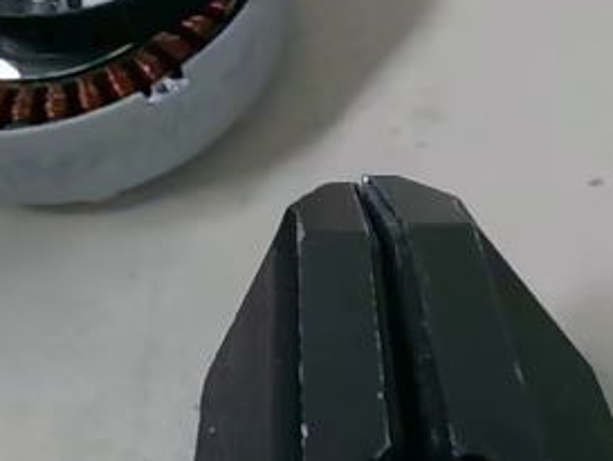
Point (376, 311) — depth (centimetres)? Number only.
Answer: 7.3
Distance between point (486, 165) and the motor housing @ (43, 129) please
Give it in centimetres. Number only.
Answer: 8.2
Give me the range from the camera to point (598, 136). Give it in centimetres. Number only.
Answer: 17.3
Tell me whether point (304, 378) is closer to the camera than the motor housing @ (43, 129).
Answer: yes
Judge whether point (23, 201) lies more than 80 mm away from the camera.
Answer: yes
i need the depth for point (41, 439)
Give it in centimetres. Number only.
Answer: 15.8
